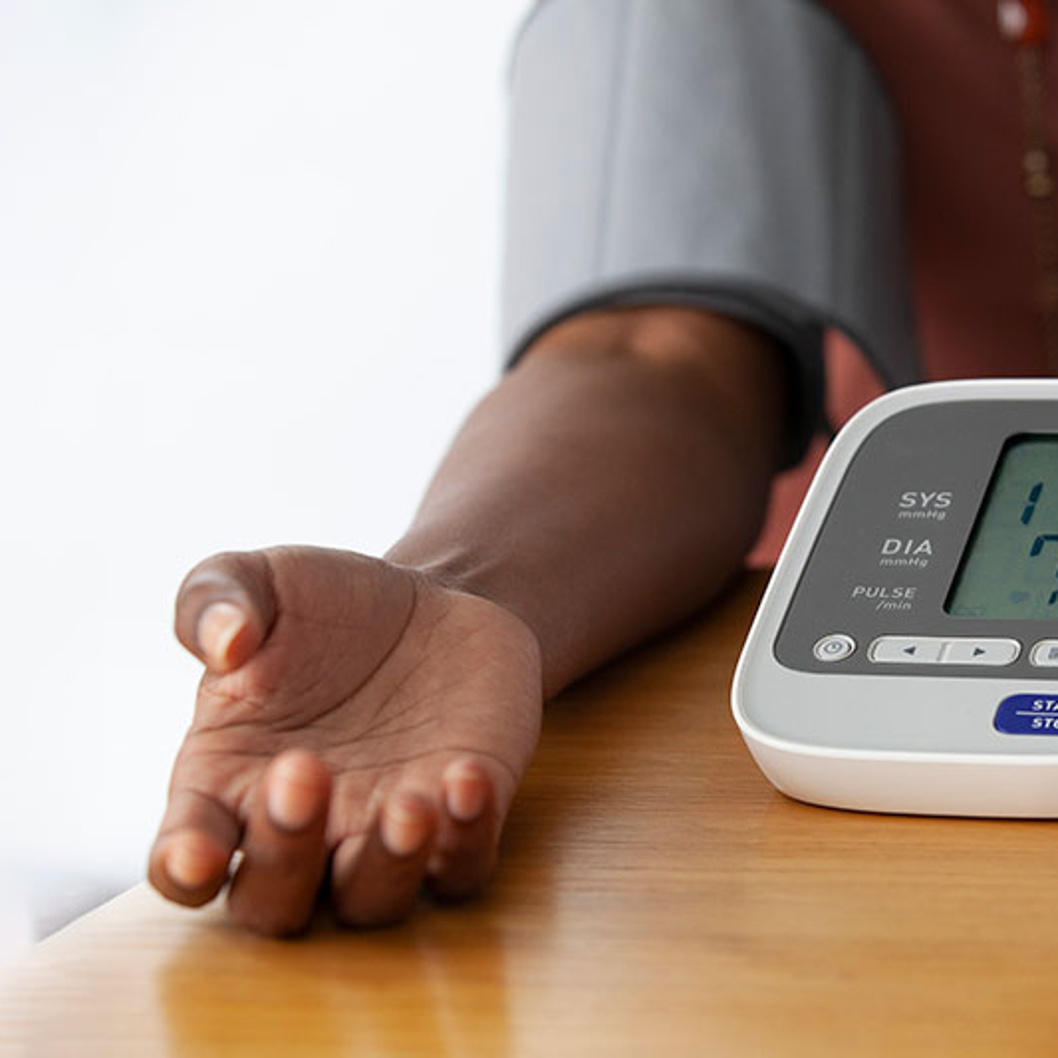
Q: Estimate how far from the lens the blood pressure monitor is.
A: Its depth is about 29.6 in.
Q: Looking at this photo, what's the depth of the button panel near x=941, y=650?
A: It's 29.3 in away.
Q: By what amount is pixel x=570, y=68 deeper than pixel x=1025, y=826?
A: About 16.5 in.
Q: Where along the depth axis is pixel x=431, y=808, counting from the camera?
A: 26.5 in or so.
